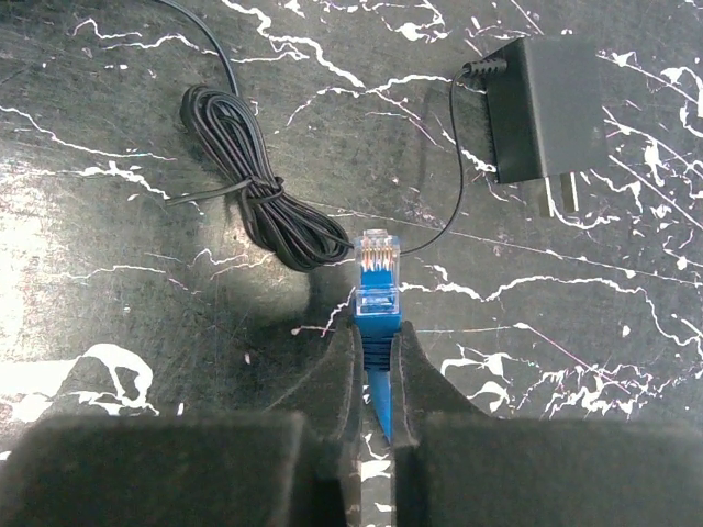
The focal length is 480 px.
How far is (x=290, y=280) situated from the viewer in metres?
0.160

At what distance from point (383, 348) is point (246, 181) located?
60 millimetres

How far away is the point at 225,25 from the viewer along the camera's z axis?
15.0cm

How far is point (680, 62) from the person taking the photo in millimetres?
216

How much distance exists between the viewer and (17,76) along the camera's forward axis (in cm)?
13.4

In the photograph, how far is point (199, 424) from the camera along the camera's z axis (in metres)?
0.035

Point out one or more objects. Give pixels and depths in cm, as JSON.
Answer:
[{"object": "blue network plug", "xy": [378, 283], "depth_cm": 13.0}, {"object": "black power adapter", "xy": [539, 110], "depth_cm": 16.0}]

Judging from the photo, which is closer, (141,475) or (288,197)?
(141,475)

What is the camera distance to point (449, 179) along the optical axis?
178 mm

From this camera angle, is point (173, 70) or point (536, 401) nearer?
point (173, 70)

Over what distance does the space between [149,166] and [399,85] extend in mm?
88

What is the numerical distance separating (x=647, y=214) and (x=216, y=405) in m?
0.203

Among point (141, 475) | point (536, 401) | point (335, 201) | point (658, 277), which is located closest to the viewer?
point (141, 475)

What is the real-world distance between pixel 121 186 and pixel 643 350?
229 mm

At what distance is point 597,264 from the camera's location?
8.06 inches

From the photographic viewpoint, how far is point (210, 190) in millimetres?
151

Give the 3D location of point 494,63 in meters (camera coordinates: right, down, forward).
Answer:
(0.051, -0.071, 0.164)

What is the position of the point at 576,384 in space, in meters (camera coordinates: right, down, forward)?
(0.100, 0.054, 0.204)
